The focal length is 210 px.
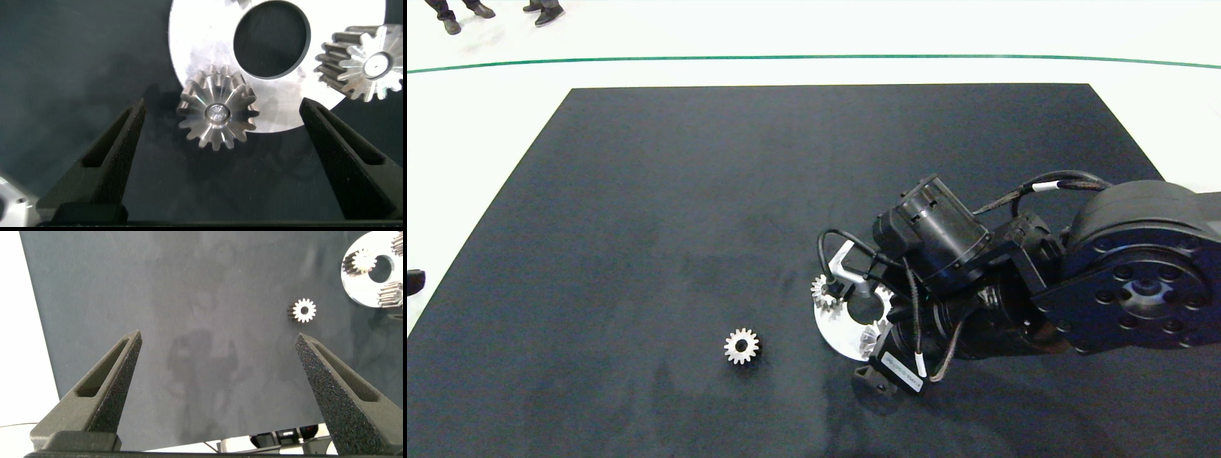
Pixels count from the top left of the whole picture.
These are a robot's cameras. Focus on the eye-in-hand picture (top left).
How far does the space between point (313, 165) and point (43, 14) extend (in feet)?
0.810

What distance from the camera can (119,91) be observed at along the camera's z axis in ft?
0.548

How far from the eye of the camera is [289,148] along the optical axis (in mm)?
175

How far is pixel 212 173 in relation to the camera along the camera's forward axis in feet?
0.632

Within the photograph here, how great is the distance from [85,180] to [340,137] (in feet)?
0.342

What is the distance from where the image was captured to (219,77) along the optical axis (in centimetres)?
11.7

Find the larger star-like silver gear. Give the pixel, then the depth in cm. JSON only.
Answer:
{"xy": [218, 116], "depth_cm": 11.8}

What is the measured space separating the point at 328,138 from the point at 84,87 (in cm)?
17.7

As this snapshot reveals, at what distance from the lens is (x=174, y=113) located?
17.1cm

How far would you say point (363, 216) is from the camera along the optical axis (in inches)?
2.91

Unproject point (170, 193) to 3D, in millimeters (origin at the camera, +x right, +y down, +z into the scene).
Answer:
(-34, 80, 206)

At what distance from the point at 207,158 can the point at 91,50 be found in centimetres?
13.0

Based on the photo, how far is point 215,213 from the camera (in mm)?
212

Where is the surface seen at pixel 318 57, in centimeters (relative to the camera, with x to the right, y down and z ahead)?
(7.6, -3.8, 13.6)

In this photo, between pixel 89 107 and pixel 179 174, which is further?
pixel 179 174

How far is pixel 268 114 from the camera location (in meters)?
0.155

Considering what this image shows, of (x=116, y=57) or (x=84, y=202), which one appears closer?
(x=84, y=202)

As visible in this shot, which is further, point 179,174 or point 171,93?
point 179,174
